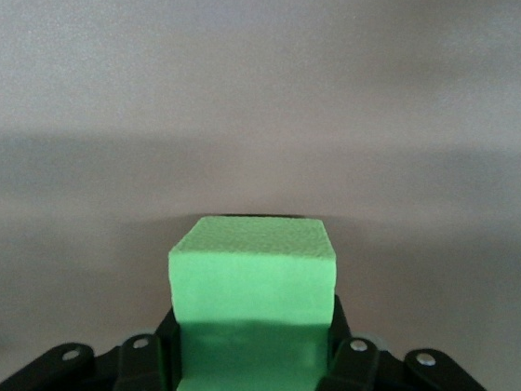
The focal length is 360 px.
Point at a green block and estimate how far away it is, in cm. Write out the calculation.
Position in the image: (253, 277)
Opposite edges: (174, 311), (332, 311)
Size in pixels = 332 - 174 = 158 px
True size ≈ 5.6 cm
Distance = focal length * true size / size in pixels = 360 * 5.6 / 158 = 12.8 cm
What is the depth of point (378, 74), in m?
0.180
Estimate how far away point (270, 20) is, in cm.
17.0
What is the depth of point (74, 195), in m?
0.182
